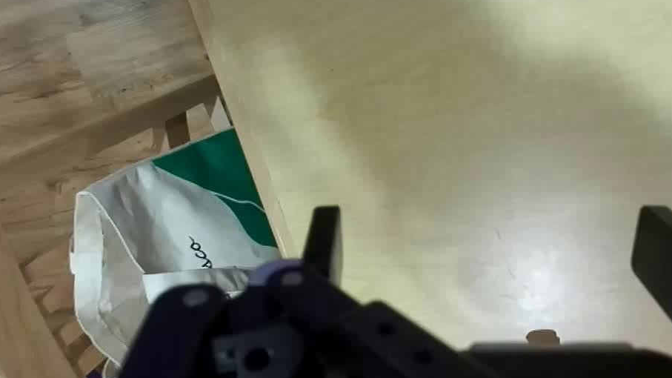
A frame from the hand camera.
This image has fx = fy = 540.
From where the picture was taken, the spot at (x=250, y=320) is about 4.5 inches away.
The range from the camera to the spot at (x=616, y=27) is 16.3 inches.
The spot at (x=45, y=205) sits 67.6 inches from the camera.
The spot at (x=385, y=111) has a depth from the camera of 19.5 inches.
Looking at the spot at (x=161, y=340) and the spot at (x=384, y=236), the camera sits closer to the spot at (x=161, y=340).
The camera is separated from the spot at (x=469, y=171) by 19.5 inches.
